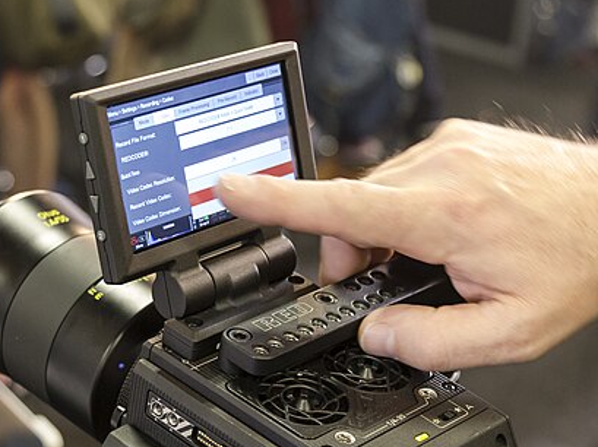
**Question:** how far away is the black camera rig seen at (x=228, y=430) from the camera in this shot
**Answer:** 106.6 centimetres

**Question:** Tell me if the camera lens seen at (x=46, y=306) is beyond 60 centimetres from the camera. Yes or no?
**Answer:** Yes

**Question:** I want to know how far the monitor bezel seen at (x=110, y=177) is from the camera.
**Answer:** 109.3 centimetres

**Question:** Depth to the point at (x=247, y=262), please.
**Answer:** 114.3 centimetres

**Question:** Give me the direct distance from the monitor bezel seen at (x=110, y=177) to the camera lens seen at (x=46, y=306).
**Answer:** 13.3 centimetres

